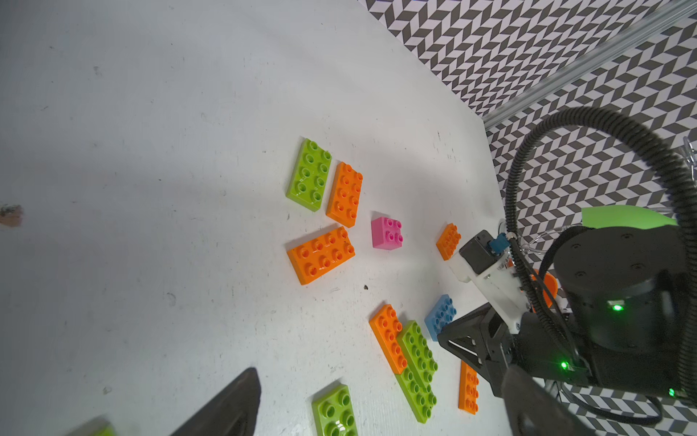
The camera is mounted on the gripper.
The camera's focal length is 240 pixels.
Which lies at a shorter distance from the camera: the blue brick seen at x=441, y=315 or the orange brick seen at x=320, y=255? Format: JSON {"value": "orange brick"}
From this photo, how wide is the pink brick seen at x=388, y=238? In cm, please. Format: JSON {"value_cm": 3.6}
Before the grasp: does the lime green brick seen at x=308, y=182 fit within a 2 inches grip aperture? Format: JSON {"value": true}
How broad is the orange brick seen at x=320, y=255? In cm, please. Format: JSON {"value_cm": 3.0}
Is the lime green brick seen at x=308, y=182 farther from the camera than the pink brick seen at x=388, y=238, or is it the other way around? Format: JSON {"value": "pink brick"}
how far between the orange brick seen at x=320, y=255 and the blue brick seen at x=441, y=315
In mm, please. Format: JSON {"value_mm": 207}
